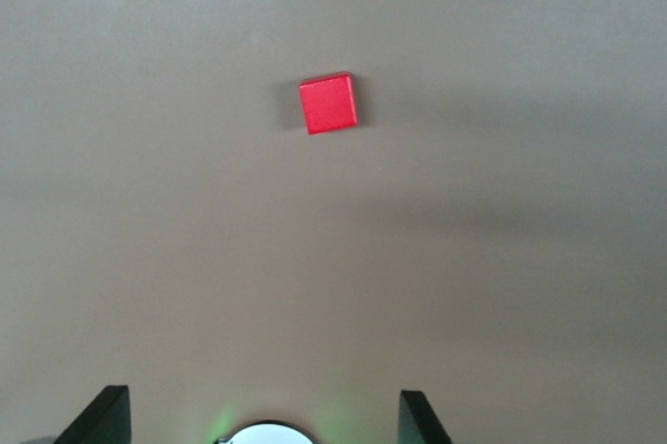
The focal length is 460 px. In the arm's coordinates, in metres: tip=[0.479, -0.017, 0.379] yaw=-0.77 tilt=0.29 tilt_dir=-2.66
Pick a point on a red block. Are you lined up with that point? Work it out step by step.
Red block: at (328, 98)
Going straight down, the gripper lands at: (315, 180)
Offset right in the image ≈ 0.015 m
Offset up in the image ≈ 0.094 m
Image right, in the arm's axes = (cos(yaw), sin(yaw)) = (cos(-0.77), sin(-0.77)) = (0.718, -0.696)
Image up, in the arm's axes = (-sin(yaw), cos(yaw)) = (0.696, 0.718)
Move = offset right × image right + offset up × image up = 0.015 × (0.718, -0.696) + 0.094 × (0.696, 0.718) = (0.076, 0.057) m
Target = tip + move = (0.479, -0.017) + (0.076, 0.057) = (0.555, 0.040) m
Distance to move = √(0.076² + 0.057²) = 0.095 m
Lined up (within 0.02 m)? 0.095 ≥ 0.02, so no
